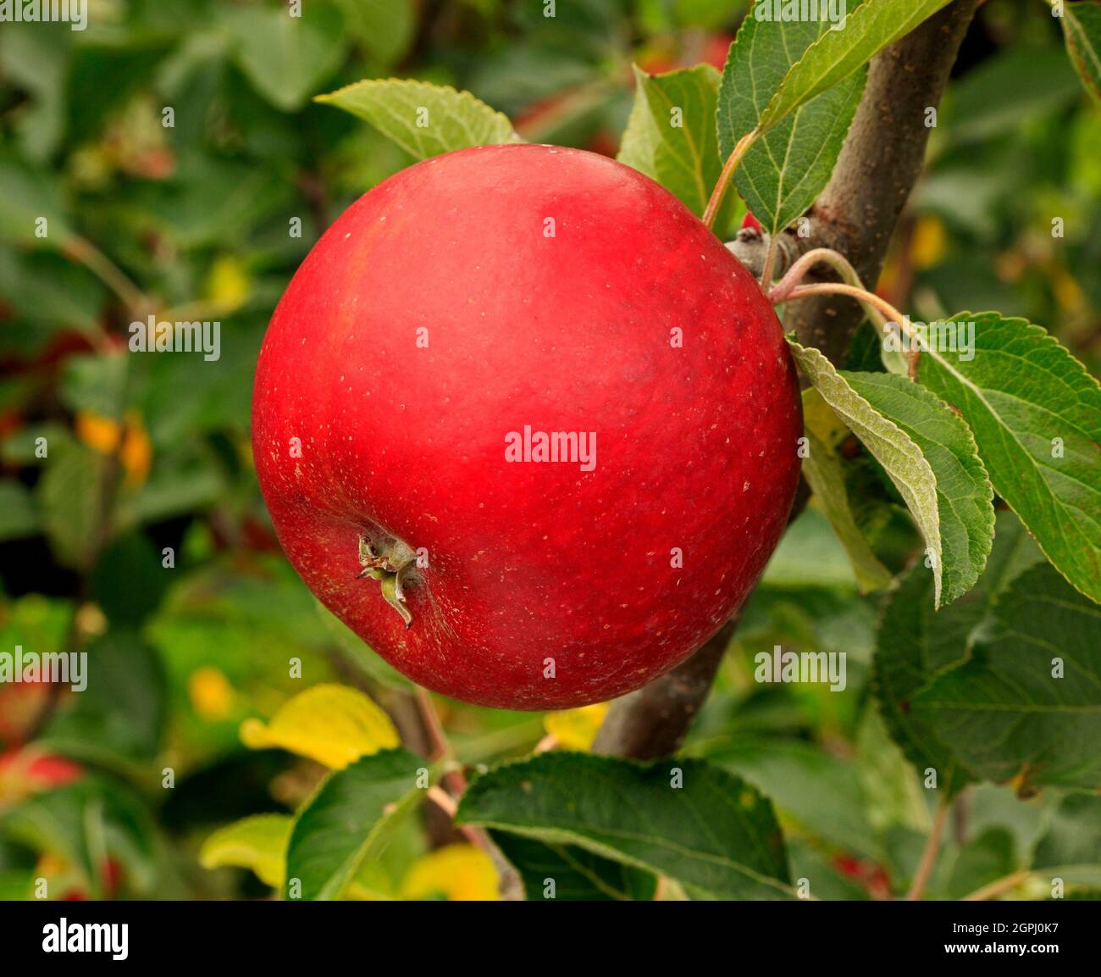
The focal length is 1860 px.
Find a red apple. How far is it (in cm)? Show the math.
Pixel: (503, 360)
Edge pixels: (415, 166), (635, 686)
Size in pixels = √((635 − 415)² + (686 − 166)²) = 565 px
Actual size ≈ 7.4 cm
Depth = focal length × actual size / size in pixels = 1860 × 7.4 / 565 = 24.4 cm
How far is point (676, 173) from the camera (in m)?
0.29
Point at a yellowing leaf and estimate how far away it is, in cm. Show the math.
Pixel: (325, 727)
Edge pixels: (241, 728), (393, 724)
Size in pixels = √((393 − 241)² + (728 − 724)²) = 152 px
Actual size ≈ 2.7 cm
Depth = focal length × actual size / size in pixels = 1860 × 2.7 / 152 = 33.0 cm
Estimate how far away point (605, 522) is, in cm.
24.1
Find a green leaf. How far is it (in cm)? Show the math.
Pixel: (642, 818)
Edge pixels: (473, 782), (784, 855)
Size in pixels = √((784 − 473)² + (855 − 782)²) = 319 px
Actual size ≈ 5.2 cm
Depth = focal length × actual size / size in pixels = 1860 × 5.2 / 319 = 30.3 cm
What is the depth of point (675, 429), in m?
0.24
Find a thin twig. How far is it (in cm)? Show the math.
Pixel: (928, 854)
Edge pixels: (913, 900), (945, 802)
Size in pixels = √((945 − 913)² + (900 − 802)²) = 103 px
Actual size ≈ 1.8 cm
Depth = focal length × actual size / size in pixels = 1860 × 1.8 / 103 = 32.5 cm
